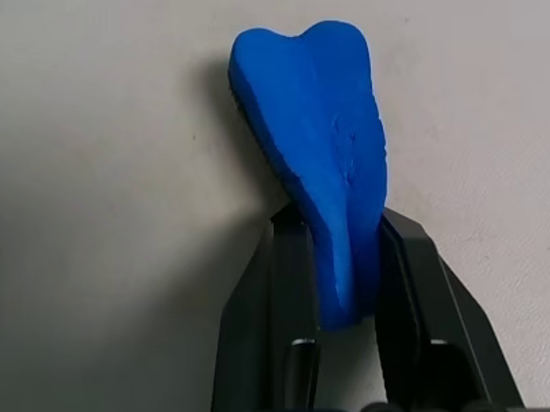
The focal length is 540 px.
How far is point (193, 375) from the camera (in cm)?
13.3
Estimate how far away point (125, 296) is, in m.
0.137
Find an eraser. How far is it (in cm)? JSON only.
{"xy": [320, 148], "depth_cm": 12.5}
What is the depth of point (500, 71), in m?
0.171
